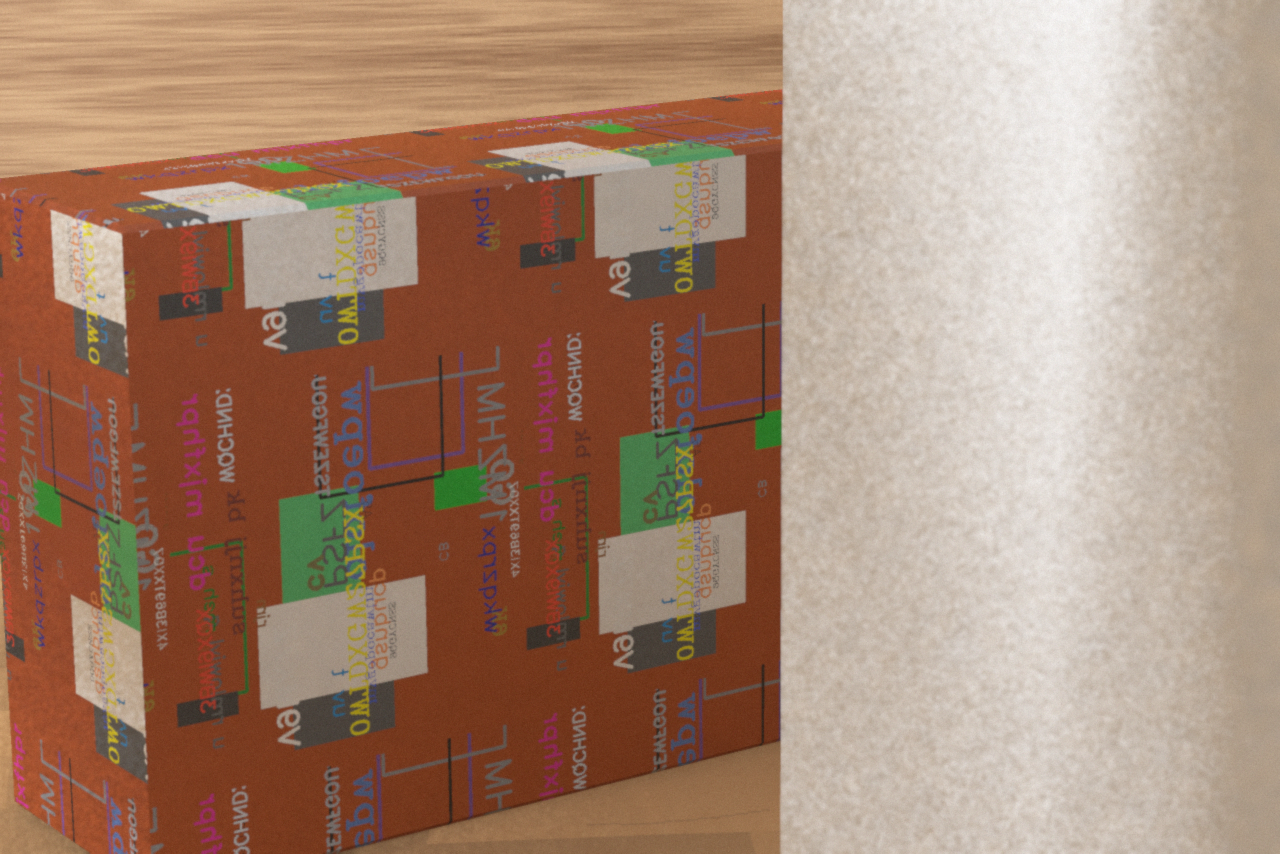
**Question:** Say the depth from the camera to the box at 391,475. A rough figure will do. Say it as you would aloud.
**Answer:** four hundred seventeen millimetres

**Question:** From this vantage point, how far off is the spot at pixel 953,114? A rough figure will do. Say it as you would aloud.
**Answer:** two hundred fifty millimetres

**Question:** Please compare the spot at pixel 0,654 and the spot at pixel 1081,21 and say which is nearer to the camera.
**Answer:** the spot at pixel 1081,21

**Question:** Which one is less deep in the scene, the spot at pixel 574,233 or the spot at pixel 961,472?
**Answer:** the spot at pixel 961,472

